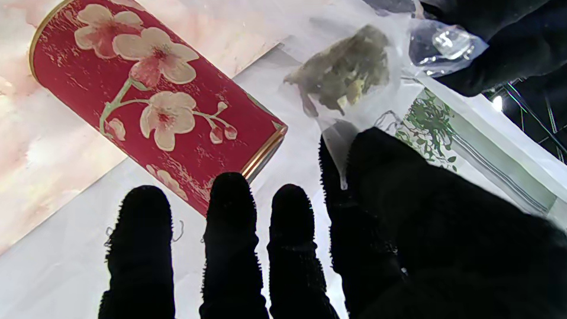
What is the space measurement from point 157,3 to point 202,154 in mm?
179

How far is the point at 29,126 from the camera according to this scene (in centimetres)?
27.1

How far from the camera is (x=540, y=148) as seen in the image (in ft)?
2.953

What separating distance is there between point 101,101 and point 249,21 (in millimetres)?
349

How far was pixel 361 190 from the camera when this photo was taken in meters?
0.088

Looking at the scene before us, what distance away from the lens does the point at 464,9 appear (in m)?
0.147

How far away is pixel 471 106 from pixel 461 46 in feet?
2.882

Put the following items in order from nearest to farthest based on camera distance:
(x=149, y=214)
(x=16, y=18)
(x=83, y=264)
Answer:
(x=149, y=214) < (x=16, y=18) < (x=83, y=264)

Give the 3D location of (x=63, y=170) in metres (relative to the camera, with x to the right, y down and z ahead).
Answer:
(-0.239, 0.012, 0.354)

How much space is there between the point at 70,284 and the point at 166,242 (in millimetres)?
350

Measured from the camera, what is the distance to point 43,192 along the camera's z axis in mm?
349

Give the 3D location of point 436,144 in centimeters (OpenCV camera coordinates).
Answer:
(36.3, -3.6, 76.1)

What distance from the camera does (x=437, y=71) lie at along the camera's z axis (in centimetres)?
15.2

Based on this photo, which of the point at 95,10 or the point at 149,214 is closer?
the point at 149,214

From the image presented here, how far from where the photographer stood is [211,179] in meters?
0.219

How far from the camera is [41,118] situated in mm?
277

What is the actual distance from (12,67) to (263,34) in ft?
1.484

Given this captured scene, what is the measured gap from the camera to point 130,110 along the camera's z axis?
0.740ft

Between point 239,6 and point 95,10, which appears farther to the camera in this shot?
point 239,6

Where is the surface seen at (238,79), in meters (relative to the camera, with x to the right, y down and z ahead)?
(-0.096, -0.170, 0.699)

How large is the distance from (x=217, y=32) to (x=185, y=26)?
8.2 centimetres

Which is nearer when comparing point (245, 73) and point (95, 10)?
point (95, 10)

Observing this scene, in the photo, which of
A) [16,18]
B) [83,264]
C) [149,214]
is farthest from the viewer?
[83,264]
